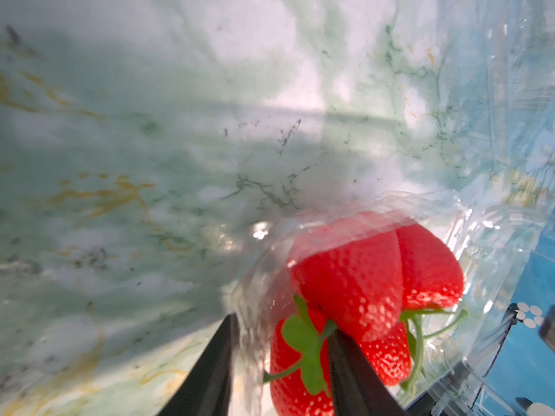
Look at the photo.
What's the depth to the surface at column 335, row 157 in millimetres? Roughly is fine. Digits only.
107
What's the depth to the surface at column 314, row 387 in millimetres? Roughly is fine. Digits only.
83
What's the depth to the surface at column 491, row 260 in millimetres? Roughly is fine. Digits only.
301
What's the depth to the surface at column 365, row 197 in millimetres? Roughly is fine. Digits only.
128
What's the depth to the surface at column 252, row 227 in millimetres? Roughly is fine. Digits only.
97
